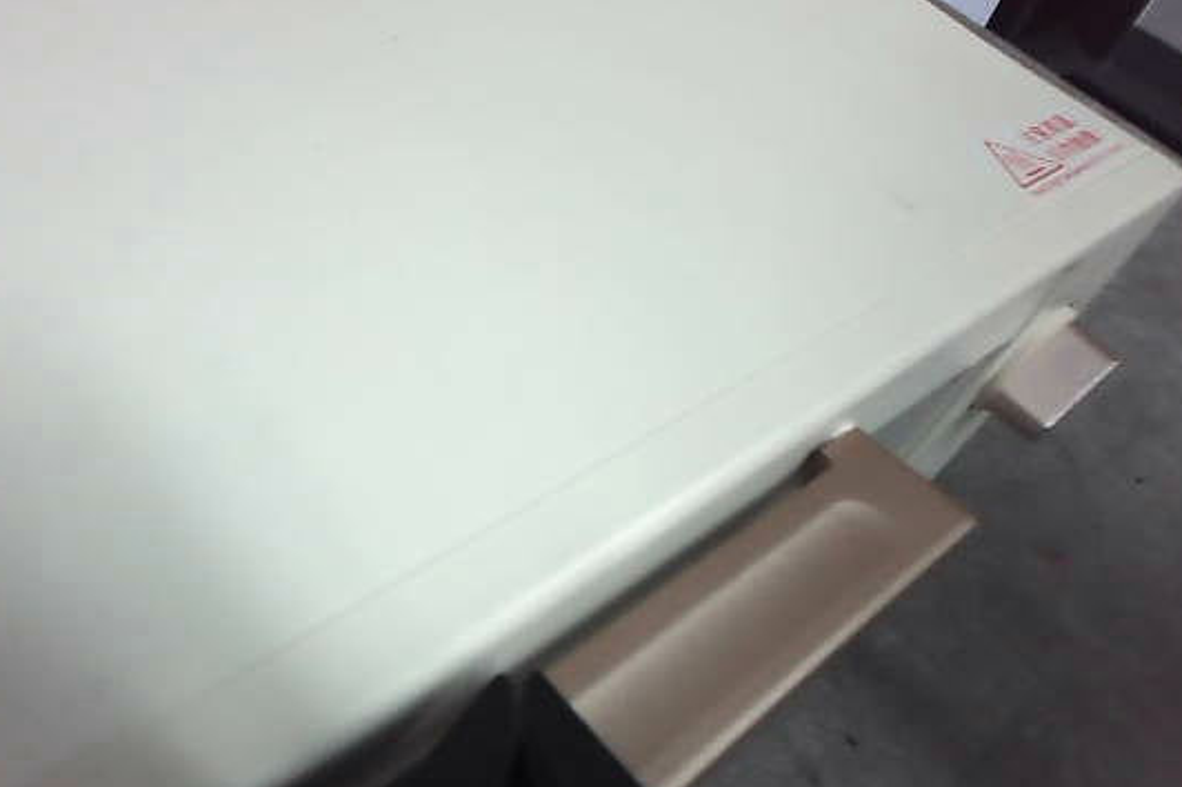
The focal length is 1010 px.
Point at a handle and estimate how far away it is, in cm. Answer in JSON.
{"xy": [772, 603], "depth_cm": 15.3}
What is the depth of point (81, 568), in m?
0.119
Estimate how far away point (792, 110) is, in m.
0.224
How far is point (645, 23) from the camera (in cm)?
23.3
